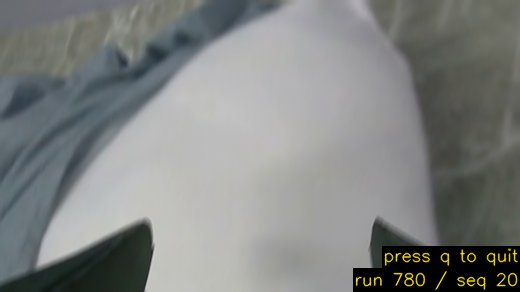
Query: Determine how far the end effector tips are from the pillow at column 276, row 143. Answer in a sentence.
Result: That's about 8.0 cm.
